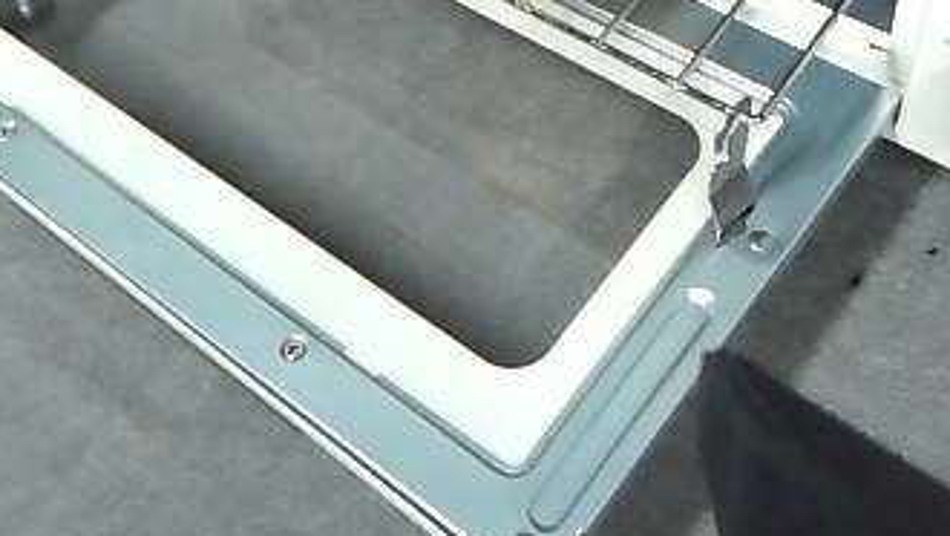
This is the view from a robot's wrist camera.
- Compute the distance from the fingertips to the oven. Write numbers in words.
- two hundred eighty-five millimetres
